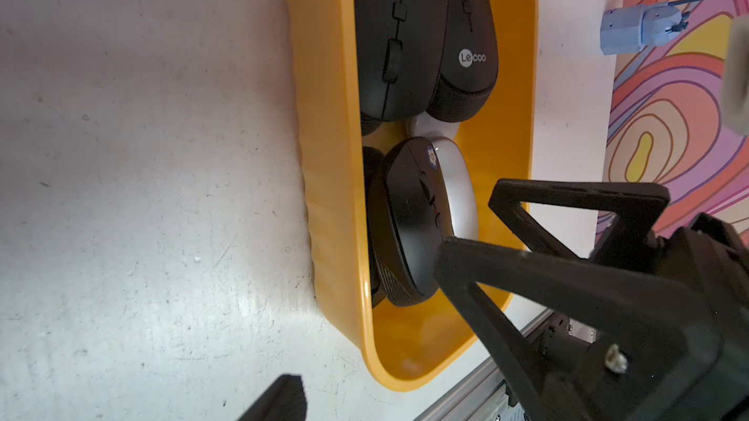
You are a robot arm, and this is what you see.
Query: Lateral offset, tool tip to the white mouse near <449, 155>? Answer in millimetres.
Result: Right 20 mm.
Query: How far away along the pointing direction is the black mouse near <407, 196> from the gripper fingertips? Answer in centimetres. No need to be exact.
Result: 10 cm.
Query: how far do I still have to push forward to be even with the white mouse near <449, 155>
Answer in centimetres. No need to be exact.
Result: 16 cm.
